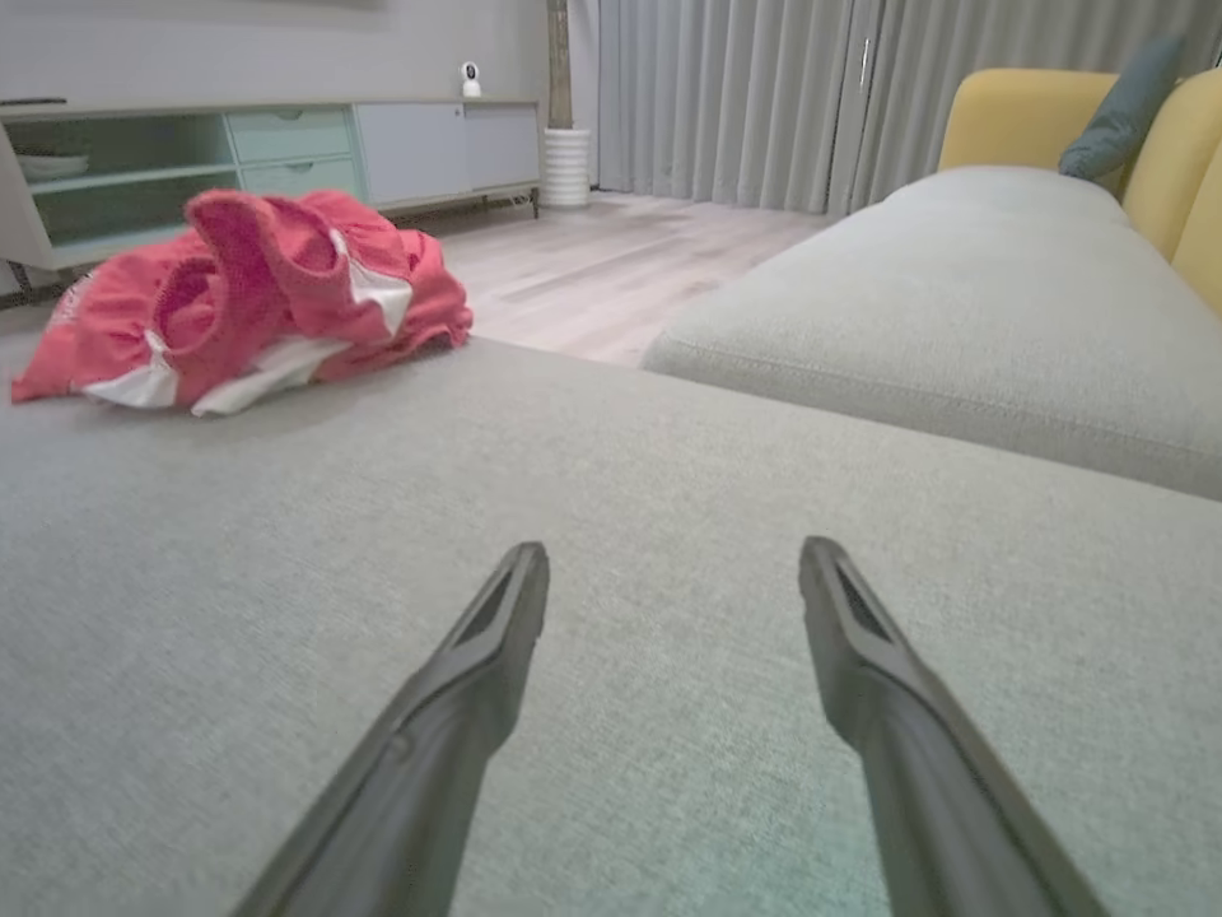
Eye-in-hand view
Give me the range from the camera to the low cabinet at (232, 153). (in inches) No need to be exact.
around 71 inches
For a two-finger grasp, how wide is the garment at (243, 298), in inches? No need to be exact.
around 4 inches
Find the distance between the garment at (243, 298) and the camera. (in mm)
around 311 millimeters
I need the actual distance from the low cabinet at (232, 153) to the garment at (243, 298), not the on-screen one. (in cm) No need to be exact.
around 207 centimeters
